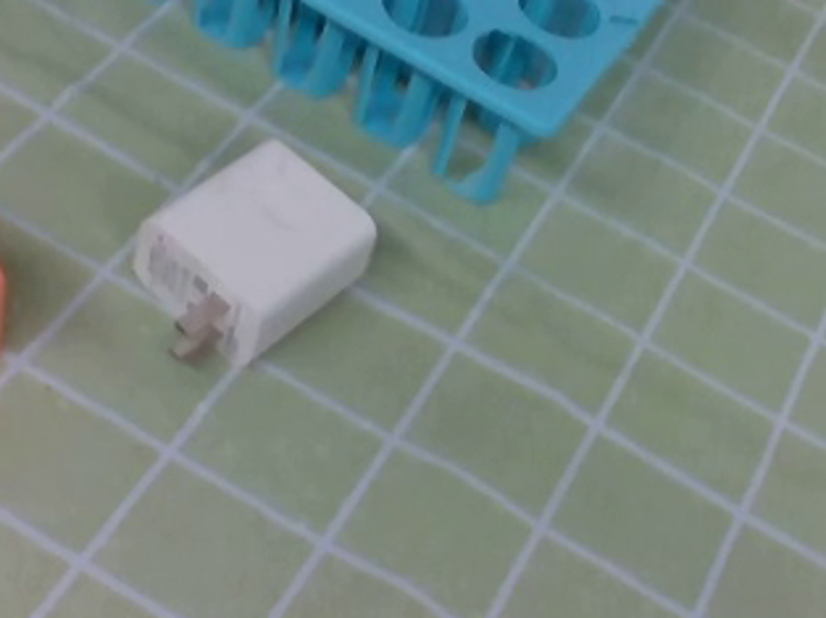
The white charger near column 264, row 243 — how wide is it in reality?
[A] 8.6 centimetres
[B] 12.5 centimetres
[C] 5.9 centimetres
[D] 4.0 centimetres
[C]
